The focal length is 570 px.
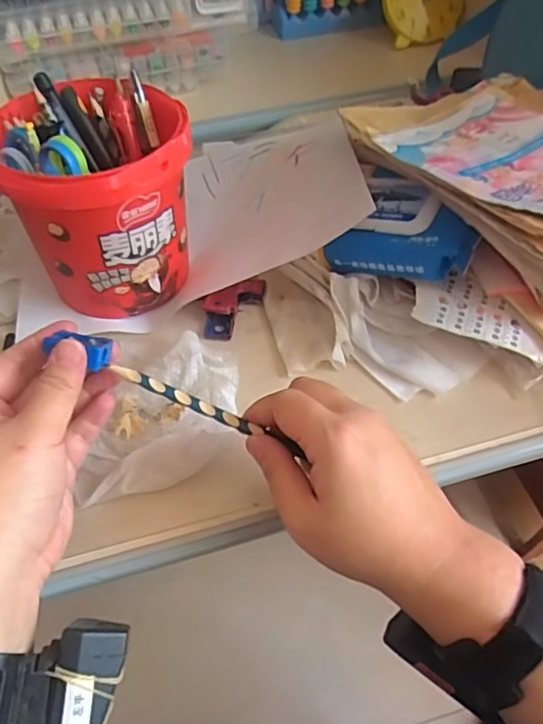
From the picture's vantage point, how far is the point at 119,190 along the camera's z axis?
34.5 cm

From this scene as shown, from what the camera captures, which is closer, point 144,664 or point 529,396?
point 529,396

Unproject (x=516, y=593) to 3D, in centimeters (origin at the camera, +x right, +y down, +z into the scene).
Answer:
(11.1, 10.5, 25.3)

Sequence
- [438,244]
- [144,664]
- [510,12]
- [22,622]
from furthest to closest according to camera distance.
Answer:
[144,664] → [510,12] → [438,244] → [22,622]

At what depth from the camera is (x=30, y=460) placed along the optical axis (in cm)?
26.3

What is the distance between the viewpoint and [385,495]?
0.266 metres

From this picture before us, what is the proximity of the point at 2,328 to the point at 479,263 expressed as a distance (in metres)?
0.365

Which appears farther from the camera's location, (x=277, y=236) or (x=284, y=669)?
(x=284, y=669)

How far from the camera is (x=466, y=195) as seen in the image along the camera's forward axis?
36.9 centimetres

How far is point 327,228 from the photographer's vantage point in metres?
0.413

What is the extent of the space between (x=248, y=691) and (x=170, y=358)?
1.957 ft

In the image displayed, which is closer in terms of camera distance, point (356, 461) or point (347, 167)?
point (356, 461)

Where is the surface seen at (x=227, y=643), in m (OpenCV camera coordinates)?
(-0.063, 0.402, 0.790)

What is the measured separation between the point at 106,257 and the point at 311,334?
0.155m

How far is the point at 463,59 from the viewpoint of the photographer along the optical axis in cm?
60.0

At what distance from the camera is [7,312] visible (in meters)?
0.457

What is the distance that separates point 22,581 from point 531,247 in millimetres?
321

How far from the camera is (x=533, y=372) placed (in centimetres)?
39.7

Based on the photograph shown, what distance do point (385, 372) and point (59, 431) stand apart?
227mm

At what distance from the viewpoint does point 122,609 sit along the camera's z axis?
2.519 feet

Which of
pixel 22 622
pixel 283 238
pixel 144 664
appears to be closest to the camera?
pixel 22 622

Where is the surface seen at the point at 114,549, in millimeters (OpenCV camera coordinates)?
(-97, 115, 345)

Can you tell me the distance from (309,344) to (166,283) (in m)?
0.119
